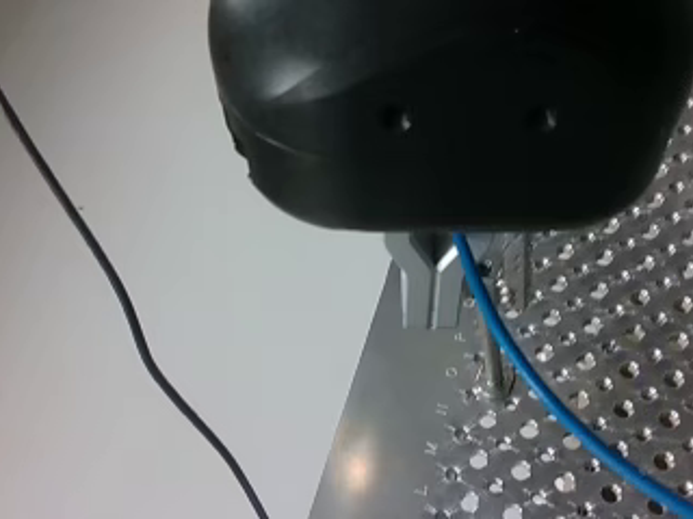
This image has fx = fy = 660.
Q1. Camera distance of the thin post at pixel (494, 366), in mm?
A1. About 309 mm from the camera.

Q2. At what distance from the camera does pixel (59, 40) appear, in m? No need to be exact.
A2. About 0.55 m.

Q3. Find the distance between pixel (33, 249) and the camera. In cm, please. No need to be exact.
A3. Somewhere near 45 cm.

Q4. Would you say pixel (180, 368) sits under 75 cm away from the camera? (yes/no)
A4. Yes.

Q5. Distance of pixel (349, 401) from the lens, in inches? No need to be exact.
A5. I'd say 13 in.

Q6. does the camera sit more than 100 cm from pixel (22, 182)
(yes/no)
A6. No.

